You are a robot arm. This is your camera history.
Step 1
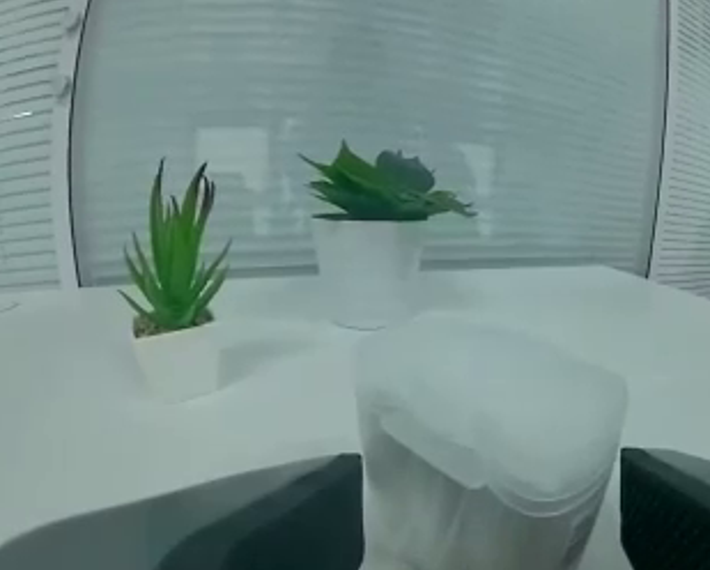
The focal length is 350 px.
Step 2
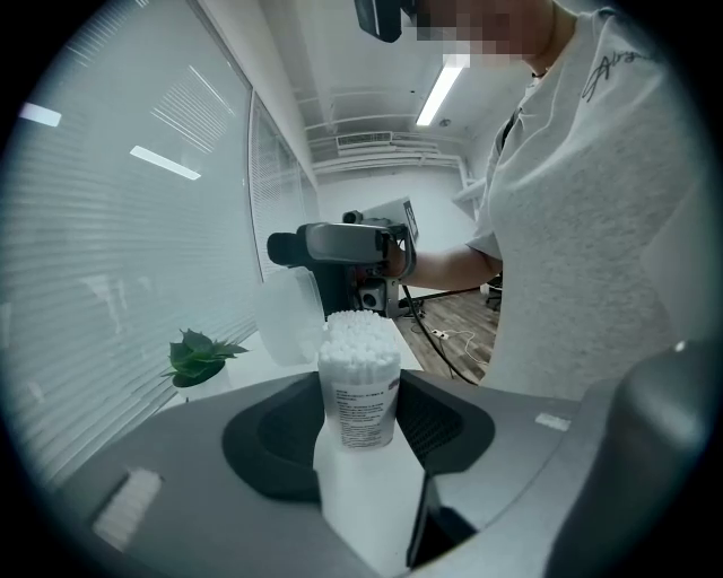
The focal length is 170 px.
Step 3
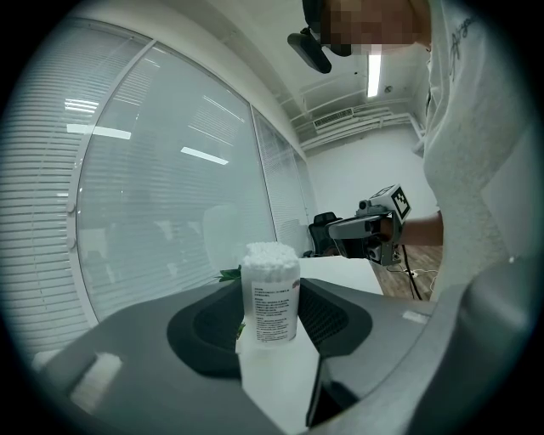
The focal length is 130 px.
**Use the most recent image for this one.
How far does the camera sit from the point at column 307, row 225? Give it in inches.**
Its depth is about 72.6 inches.

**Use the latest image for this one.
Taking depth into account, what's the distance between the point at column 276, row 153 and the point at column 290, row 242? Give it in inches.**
About 39.9 inches.

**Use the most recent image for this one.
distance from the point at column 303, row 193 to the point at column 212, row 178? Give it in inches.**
Looks like 64.0 inches.

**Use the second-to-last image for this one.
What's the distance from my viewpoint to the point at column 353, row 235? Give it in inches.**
5.1 inches from the camera.

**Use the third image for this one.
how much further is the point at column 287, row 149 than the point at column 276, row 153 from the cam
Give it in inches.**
Just about 17.0 inches.

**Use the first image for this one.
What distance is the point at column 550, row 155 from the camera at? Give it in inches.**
The depth is 20.2 inches.

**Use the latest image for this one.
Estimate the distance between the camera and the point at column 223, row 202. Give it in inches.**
Depth: 25.5 inches.

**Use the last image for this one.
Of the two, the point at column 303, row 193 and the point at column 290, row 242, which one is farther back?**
Farther: the point at column 303, row 193

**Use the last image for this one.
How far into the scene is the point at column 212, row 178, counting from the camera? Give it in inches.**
Close to 23.7 inches.

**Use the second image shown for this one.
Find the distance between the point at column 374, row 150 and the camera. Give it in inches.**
Around 89.8 inches.

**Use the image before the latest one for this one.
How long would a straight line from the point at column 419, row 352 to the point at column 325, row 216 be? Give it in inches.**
About 103.7 inches.

